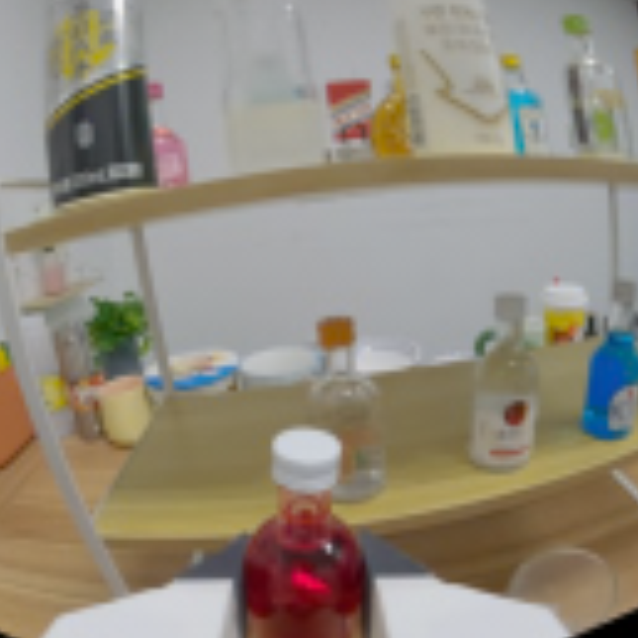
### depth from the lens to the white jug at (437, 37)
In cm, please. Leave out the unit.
16.1

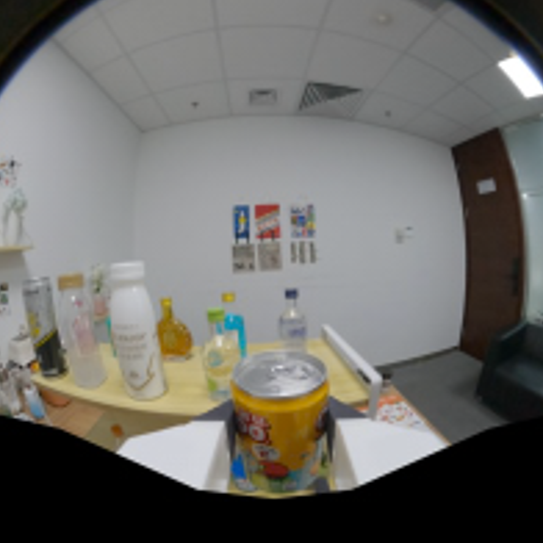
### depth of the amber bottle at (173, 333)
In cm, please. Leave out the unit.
32.0

